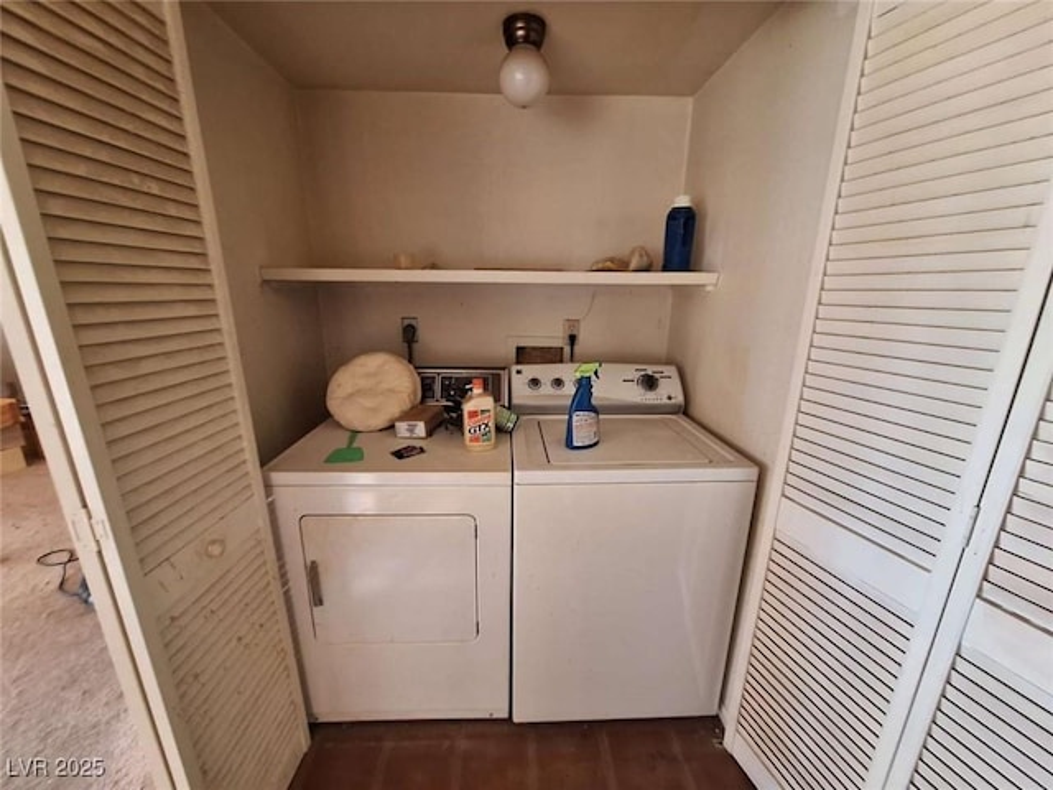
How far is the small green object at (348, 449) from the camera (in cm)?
137.3
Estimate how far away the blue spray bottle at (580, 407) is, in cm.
141.3
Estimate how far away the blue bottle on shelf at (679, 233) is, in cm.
168.8
